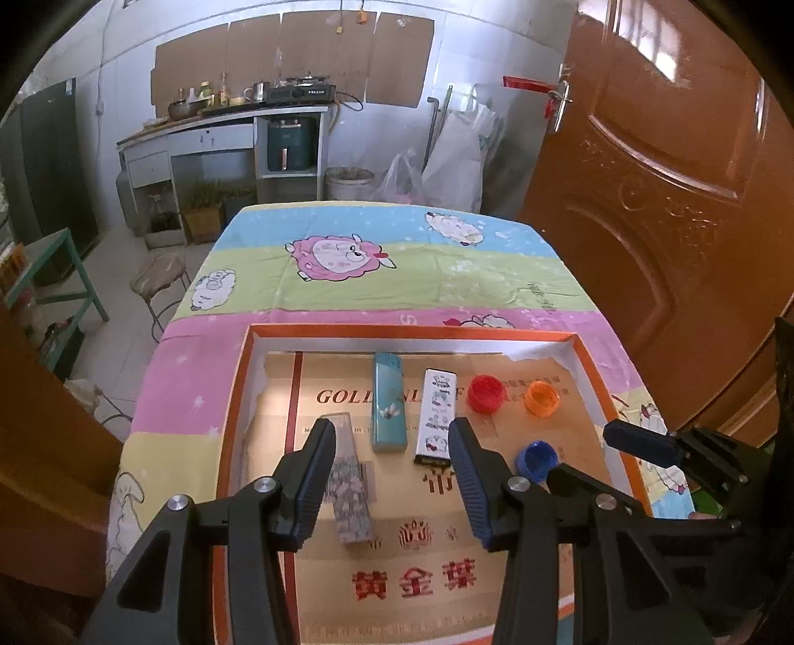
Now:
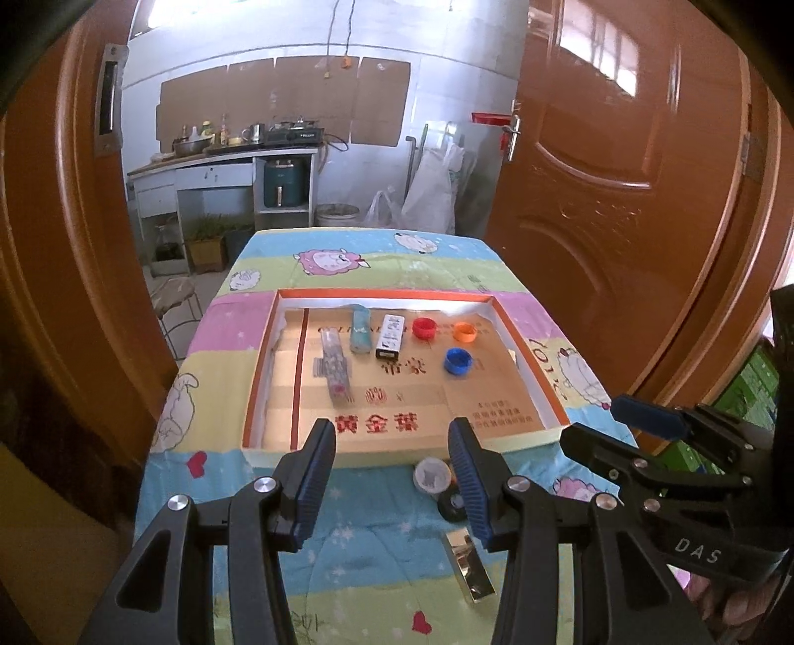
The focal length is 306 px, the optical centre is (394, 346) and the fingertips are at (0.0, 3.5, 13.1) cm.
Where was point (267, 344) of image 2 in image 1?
[236, 428]
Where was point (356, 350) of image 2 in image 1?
[380, 450]
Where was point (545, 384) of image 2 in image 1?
[635, 475]
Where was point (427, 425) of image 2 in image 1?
[488, 575]
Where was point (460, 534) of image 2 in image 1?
out of view
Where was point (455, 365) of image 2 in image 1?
[532, 469]
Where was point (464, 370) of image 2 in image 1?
[544, 473]
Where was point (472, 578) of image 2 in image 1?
out of view
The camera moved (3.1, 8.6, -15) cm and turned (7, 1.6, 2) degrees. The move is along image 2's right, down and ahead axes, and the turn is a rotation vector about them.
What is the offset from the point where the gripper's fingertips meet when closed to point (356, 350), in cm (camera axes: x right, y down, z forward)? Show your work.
Same point in image 1: (380, 450)
Lens distortion: small
Without the rotation = (380, 450) rotated by (-7, -1.6, -2) degrees = (375, 495)
Parallax in y = 495 − 350 = 145 px
Pixels from centre = 495 − 346 = 149 px
Depth = (focal length × move down − pixels from centre × move ahead) ÷ parallax = (306 × 8.6 − 149 × (-15)) ÷ 145 = (2631.6 − (-2235)) ÷ 145 = 4866.6 ÷ 145 = 33.6 cm
Right of the camera = (x − centre x) × depth ÷ focal length = (356 − 394) × 33.6 ÷ 306 = -4.2 cm
Down from the camera = (y − centre y) × depth ÷ focal length = (350 − 346) × 33.6 ÷ 306 = 0.4 cm
From the fingertips = (right, down, depth) − fingertips = (-4.2, 0.4, 33.6) − (0.0, 3.5, 13.1) = (-4.2, -3.1, 20.5) cm
Is that point where the fingertips would close? no
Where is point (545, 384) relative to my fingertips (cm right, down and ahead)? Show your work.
Same point in image 1: (635, 475)
Lens distortion: too large to triangulate
Estimated depth ≈ 30.4 cm
Right of the camera ≈ 16.5 cm
Down from the camera ≈ 4.1 cm
From the fingertips = (right, down, depth) − fingertips = (16.5, 4.1, 30.4) − (0.0, 3.5, 13.1) = (16.5, 0.6, 17.3) cm
Is that point where the fingertips would close? no
